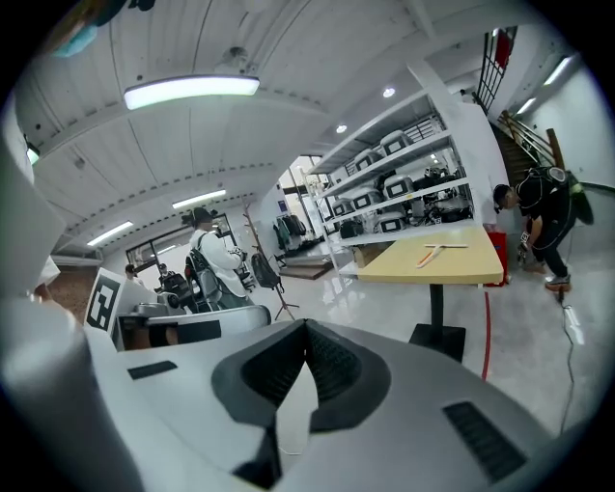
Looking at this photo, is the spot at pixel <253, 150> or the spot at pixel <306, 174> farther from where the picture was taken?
the spot at pixel <253, 150>
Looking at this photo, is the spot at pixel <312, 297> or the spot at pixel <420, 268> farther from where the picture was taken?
the spot at pixel <312, 297>
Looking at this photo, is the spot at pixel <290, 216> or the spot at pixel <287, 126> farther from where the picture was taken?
the spot at pixel <290, 216>
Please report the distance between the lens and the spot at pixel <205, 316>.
0.09m
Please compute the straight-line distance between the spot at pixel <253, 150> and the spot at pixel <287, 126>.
0.80m
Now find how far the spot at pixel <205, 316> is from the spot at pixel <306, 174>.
2.37m
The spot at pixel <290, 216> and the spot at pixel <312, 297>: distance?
3.67m
